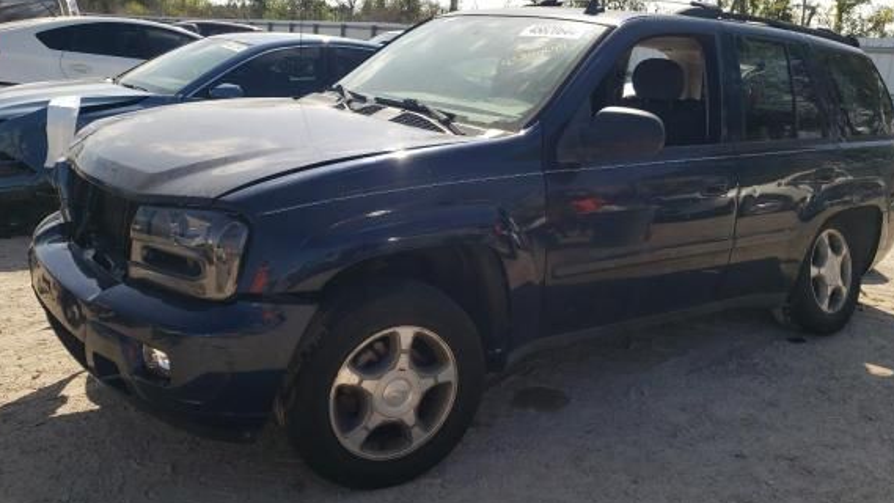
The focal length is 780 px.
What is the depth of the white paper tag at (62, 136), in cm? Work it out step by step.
Edge pixels: (58, 96), (52, 167)
Real span ≈ 39.4 cm
Apparent span = sqrt((58 - 52)^2 + (167 - 96)^2) = 71 px
Distance = focal length * real span / apparent span = 780 * 39.4 / 71 = 432.8 cm
